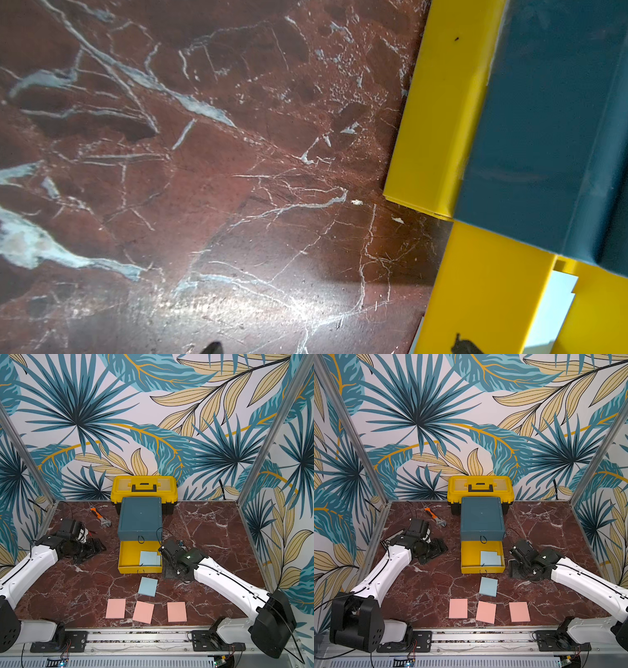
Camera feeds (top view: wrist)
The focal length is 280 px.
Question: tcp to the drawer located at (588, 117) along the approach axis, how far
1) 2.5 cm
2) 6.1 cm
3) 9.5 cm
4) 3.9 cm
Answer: 2) 6.1 cm

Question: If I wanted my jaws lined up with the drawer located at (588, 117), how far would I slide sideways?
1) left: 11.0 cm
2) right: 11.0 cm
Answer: 2) right: 11.0 cm

